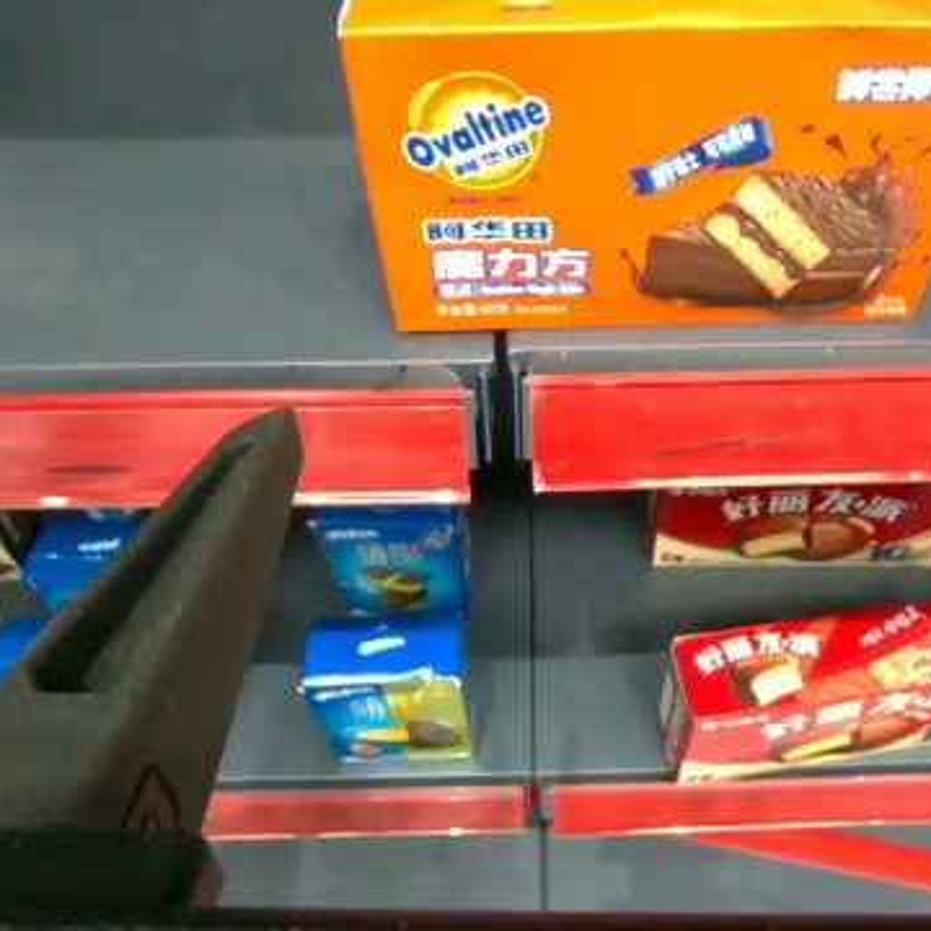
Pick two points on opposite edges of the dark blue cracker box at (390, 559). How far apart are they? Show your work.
Actual size ≈ 10.1 cm
Endpoints: (327, 559), (466, 559)
Apparent size = 466 − 327 = 139 px
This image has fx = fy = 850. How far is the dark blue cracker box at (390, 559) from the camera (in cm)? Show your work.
Distance from the camera = focal length × actual size / apparent size = 850 × 10.1 / 139 = 61.8 cm
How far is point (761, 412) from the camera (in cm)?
29.0
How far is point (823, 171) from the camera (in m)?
0.25
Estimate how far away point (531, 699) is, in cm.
64.8
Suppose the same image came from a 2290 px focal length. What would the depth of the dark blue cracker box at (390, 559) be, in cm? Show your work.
Distance from the camera = focal length × actual size / apparent size = 2290 × 10.1 / 139 = 166.4 cm
